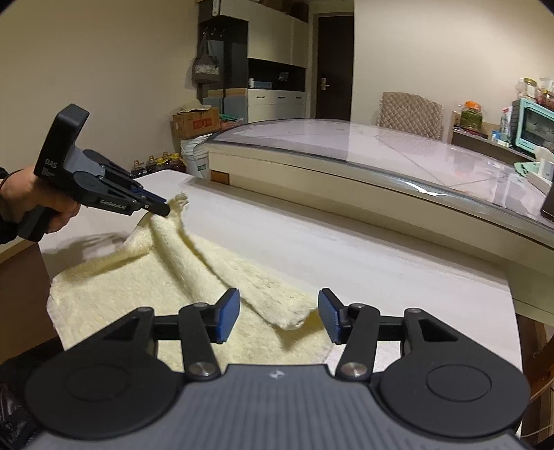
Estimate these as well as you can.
Operator: what is the distance from camera to the point at column 157, row 136 minus the distance to the point at column 140, row 46
I need it in m.
Robot: 0.55 metres
Operator: what is the distance from camera to the point at column 309, row 47 minus the distance to the point at column 159, row 57
I need it in m.
Robot: 1.14 metres
Operator: what is the distance from camera to the point at column 130, row 135 minus the distance to the point at column 388, row 88
I need it in m.
Robot: 0.44 metres
Operator: How far away from the viewer does the point at column 326, row 15 sit, in m?
Robot: 2.62 metres
Operator: Quick check: how far is the point at column 140, row 46 from the point at column 326, row 15, in m?
Robot: 2.58 metres
